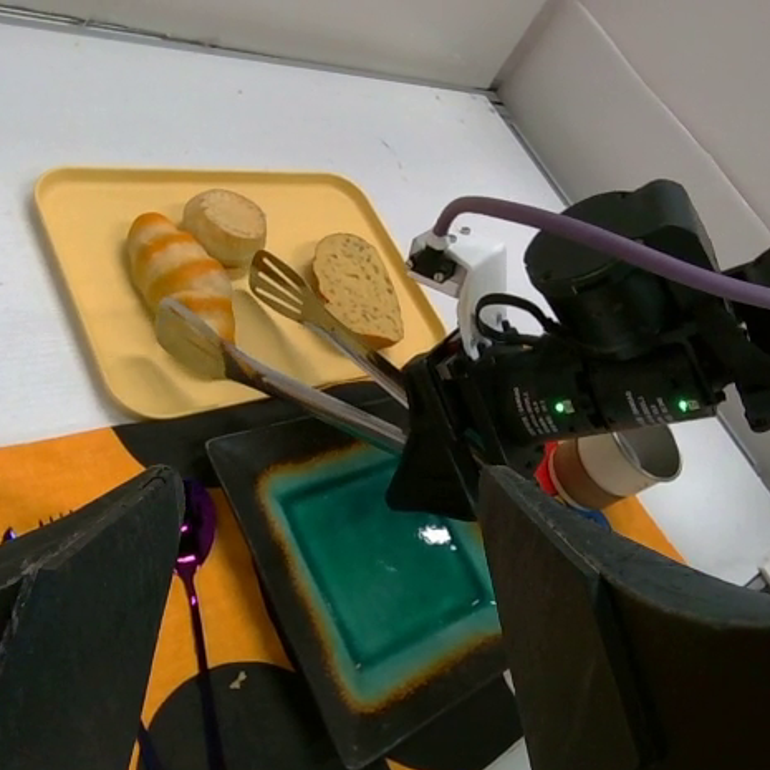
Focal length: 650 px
The lateral offset of the brownish slice at <356, 290> from the gripper fingertips is 0.8 centimetres right.
Relative to the jaws, the side-to-side position of the yellow tray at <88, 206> is 19.2 centimetres left.
To center on the plate at <381, 596>, the arm must translate right.
